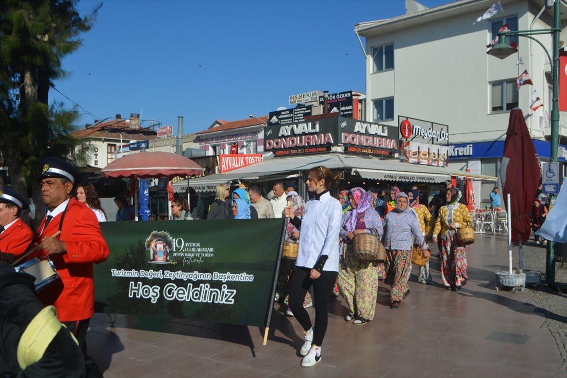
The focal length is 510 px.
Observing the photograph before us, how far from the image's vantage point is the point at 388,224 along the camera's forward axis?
7.79m

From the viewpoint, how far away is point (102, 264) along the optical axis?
624cm

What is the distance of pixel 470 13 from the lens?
89.1 ft

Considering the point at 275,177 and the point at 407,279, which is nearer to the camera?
the point at 407,279

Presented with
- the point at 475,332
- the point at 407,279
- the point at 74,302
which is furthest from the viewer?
the point at 407,279

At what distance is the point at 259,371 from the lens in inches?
192

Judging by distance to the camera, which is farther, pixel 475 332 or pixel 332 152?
pixel 332 152

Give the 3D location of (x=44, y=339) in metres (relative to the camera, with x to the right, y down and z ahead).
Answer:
(-0.80, 0.50, 1.71)

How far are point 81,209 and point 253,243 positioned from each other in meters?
2.38

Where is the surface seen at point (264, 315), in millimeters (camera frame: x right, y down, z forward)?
(-197, 1326, 5383)

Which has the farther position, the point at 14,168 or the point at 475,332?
the point at 14,168

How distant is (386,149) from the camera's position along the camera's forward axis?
19.2 meters

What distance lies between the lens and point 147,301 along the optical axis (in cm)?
600

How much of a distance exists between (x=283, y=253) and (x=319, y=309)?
1.86 metres

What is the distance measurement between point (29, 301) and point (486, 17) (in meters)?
13.8

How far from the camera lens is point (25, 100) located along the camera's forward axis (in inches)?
561

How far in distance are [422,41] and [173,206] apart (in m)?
23.6

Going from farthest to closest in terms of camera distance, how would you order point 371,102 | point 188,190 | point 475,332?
point 371,102 → point 188,190 → point 475,332

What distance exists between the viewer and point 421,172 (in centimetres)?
1717

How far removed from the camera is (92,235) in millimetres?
3371

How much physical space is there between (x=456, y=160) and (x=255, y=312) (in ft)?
78.9

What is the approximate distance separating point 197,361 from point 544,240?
49.5ft

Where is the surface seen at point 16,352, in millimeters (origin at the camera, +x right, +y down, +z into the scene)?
(-886, 544, 1706)
